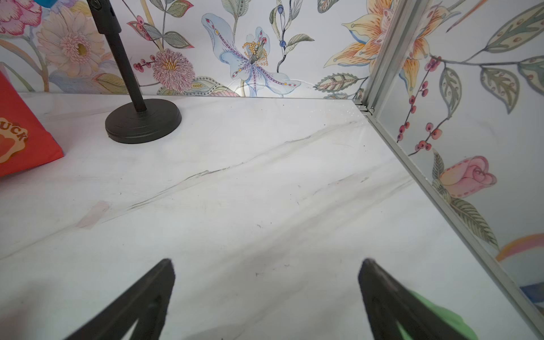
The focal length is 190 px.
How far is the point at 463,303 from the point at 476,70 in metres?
0.281

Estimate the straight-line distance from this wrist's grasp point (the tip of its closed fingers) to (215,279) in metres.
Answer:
0.098

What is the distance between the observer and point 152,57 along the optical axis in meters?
0.416

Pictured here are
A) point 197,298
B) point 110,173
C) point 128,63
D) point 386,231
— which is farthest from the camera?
point 128,63

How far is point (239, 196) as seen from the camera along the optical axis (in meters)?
0.232

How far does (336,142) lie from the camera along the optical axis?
32.0 cm

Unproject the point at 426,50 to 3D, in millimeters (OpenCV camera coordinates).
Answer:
(290, -187, 342)

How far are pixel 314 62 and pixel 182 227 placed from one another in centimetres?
41.4

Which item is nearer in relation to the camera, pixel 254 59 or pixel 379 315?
pixel 379 315

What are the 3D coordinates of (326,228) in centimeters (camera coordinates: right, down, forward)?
(6.7, 6.9, 20.8)

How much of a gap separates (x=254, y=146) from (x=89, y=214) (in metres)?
0.214

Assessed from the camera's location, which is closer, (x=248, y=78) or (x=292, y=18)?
(x=292, y=18)

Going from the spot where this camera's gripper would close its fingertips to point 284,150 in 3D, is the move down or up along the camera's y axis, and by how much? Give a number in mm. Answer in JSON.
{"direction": "up", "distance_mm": 66}

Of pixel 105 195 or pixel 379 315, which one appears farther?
pixel 105 195

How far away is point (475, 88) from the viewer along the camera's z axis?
0.265 m

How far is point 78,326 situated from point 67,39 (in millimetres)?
499

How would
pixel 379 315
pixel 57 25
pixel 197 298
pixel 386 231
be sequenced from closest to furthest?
pixel 379 315 < pixel 197 298 < pixel 386 231 < pixel 57 25

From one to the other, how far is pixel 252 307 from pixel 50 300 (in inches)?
6.36

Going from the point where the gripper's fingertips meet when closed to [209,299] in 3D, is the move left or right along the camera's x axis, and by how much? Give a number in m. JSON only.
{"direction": "left", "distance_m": 0.045}

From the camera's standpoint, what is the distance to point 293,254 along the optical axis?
0.186 metres

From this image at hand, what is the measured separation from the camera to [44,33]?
0.379 metres

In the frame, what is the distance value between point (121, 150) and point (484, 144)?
0.507 m

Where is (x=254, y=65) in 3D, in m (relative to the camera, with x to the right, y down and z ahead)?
(-0.025, -0.206, 0.440)

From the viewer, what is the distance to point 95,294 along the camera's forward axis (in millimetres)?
157

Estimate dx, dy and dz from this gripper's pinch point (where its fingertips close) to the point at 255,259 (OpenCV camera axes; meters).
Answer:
(-0.008, 0.038, 0.087)

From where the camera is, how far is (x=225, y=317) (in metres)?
0.150

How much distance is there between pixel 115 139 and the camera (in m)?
0.293
